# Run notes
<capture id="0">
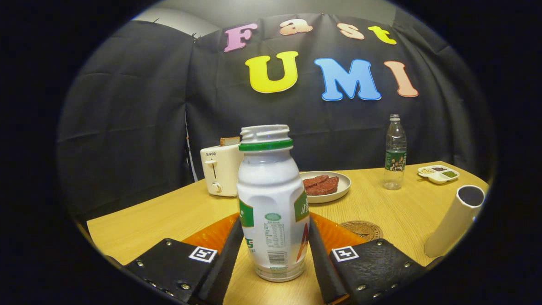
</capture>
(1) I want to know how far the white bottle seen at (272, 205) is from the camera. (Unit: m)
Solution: 0.088 meters
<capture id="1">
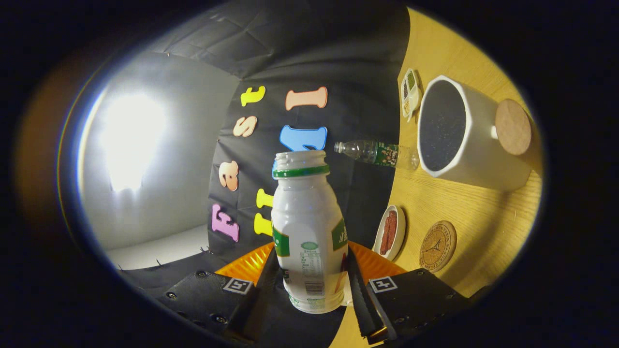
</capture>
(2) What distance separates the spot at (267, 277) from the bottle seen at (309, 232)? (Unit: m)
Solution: 0.048 meters
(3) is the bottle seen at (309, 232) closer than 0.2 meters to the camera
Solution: Yes
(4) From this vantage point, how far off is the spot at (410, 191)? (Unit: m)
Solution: 0.339 meters
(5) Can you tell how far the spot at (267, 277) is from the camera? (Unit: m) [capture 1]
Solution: 0.082 meters
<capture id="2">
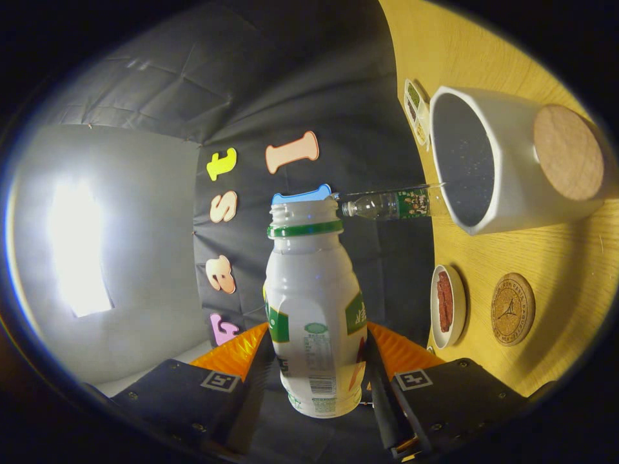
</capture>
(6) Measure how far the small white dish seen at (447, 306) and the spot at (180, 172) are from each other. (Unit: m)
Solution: 1.815 meters
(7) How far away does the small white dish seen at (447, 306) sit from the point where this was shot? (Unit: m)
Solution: 0.308 meters
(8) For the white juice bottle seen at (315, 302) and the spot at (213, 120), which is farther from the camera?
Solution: The spot at (213, 120)
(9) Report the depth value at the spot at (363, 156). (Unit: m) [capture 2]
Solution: 0.781 meters
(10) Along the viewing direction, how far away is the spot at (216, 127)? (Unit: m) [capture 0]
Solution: 0.773 meters
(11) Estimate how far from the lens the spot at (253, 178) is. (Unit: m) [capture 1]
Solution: 0.954 meters
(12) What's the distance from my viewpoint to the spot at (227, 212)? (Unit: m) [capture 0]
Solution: 0.297 meters
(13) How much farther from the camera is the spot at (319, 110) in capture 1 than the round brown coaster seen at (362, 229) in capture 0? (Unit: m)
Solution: 0.660 meters
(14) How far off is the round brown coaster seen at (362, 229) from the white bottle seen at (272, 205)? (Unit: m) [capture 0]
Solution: 0.197 meters
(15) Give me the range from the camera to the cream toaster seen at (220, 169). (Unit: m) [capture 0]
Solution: 0.375 meters
